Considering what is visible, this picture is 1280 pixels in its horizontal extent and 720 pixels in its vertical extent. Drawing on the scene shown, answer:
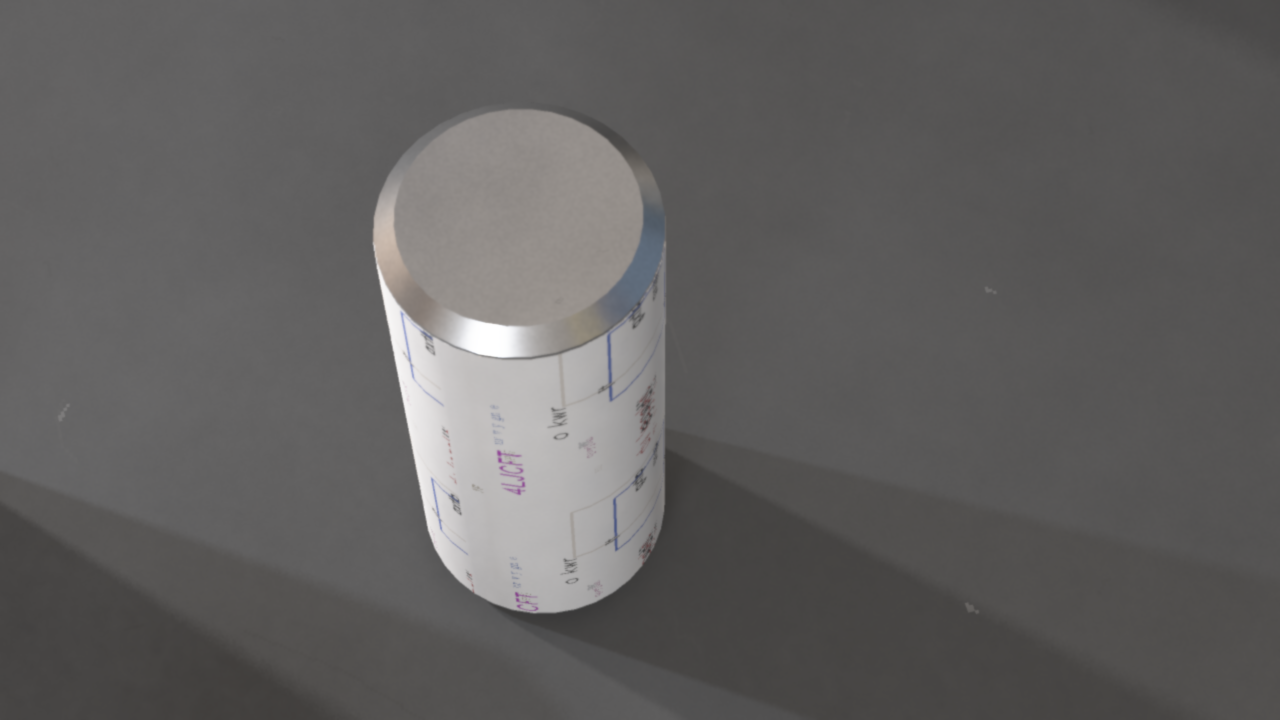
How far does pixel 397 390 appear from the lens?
622mm

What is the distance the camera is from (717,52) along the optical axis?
0.662 m

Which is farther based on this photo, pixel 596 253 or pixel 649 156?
pixel 649 156

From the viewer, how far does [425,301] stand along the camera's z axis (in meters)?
0.482

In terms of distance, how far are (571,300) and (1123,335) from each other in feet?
0.629

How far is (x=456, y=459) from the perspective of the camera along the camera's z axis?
0.530 m

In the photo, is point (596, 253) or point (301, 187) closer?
point (596, 253)

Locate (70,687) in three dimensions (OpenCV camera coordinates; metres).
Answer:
(-0.124, 0.071, 0.591)

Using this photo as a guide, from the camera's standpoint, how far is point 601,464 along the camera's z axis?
532 millimetres

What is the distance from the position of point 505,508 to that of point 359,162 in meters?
0.138

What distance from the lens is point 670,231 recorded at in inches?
25.21

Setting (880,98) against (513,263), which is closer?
(513,263)

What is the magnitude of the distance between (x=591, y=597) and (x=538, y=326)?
126 millimetres

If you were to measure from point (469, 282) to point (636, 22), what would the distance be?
0.198 m

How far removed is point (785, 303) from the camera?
0.632m

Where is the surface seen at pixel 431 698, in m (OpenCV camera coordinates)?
(-0.045, 0.073, 0.589)

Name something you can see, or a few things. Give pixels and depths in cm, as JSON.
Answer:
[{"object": "can", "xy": [530, 349], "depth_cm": 48.0}]

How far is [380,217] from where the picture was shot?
1.614 feet
